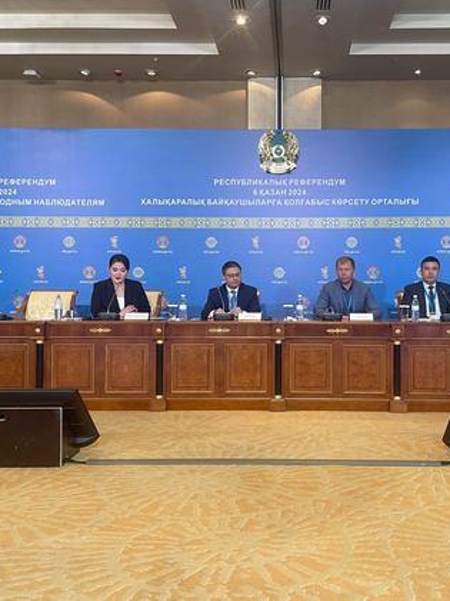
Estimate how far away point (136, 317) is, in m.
4.648
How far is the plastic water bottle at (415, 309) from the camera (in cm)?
478.5
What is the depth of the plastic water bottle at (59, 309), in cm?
497.3
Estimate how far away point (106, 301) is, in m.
4.605
